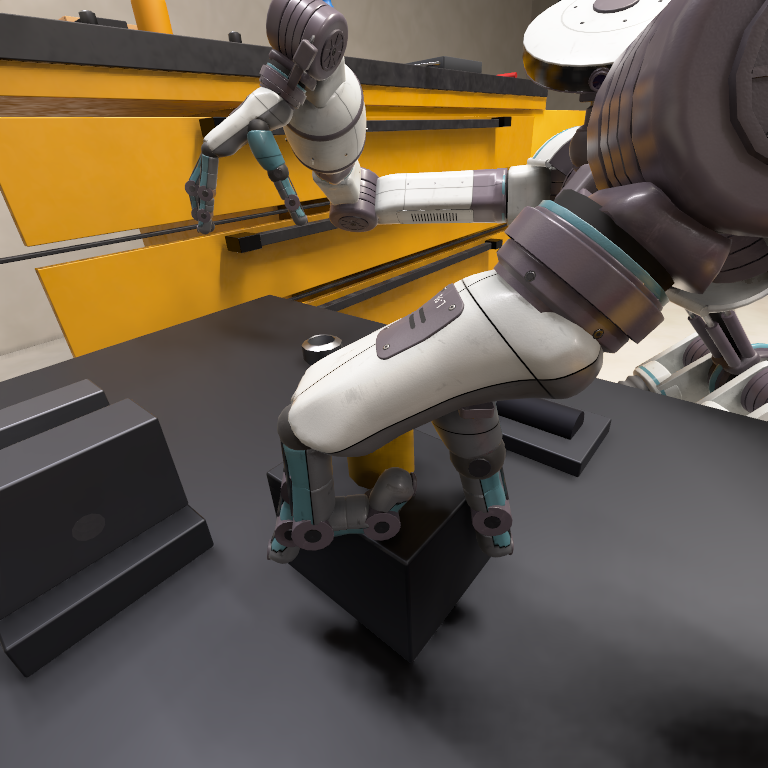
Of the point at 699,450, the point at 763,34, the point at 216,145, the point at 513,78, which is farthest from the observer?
the point at 513,78

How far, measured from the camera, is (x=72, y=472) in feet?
0.921

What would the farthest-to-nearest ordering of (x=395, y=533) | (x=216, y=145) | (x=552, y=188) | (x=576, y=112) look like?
(x=576, y=112), (x=552, y=188), (x=216, y=145), (x=395, y=533)

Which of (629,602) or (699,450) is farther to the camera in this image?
(699,450)

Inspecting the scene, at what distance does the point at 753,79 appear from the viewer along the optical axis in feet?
0.350

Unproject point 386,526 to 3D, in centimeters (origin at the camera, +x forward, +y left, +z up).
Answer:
(22.9, -0.1, -7.5)

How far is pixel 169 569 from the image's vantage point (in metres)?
0.327

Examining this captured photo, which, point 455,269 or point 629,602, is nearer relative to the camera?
point 629,602

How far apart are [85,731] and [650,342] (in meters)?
2.985

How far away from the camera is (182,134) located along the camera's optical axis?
92.9 centimetres

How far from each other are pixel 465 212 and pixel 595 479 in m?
0.719

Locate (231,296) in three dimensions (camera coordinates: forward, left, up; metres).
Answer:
(1.121, 0.390, 0.224)

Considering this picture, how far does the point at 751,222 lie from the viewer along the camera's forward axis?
0.393 feet

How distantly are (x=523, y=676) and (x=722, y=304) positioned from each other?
0.558m

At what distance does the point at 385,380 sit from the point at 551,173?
892mm

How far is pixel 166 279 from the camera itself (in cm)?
98.6

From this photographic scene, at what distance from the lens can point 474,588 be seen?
0.308 metres

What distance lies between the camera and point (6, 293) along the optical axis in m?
2.934

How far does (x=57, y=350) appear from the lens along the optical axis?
3.029 metres

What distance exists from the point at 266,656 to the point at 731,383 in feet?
3.200

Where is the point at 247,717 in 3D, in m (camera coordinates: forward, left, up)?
(0.246, 0.077, -0.187)

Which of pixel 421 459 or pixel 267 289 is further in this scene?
pixel 267 289

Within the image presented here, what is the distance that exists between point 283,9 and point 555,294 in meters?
0.623
